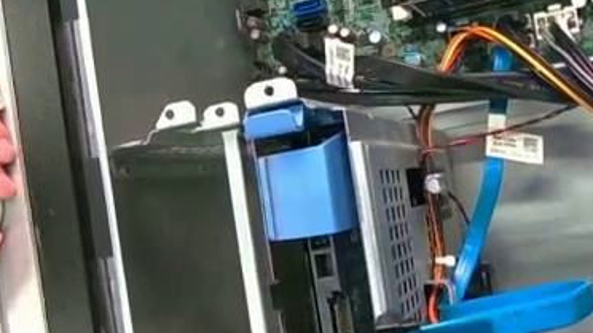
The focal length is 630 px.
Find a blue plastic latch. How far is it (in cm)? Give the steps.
Position in the image: (305, 185)
Endpoints: (261, 195), (351, 182)
Size in the image = √((351 − 261)² + (195 − 182)²) = 91 px
Physical size ≈ 2.8 cm
Distance from the camera = focal length × physical size / size in the image = 630 × 2.8 / 91 = 19.4 cm
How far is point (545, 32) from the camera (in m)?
0.275
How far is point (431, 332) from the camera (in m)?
0.138
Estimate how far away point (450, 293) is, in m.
0.249
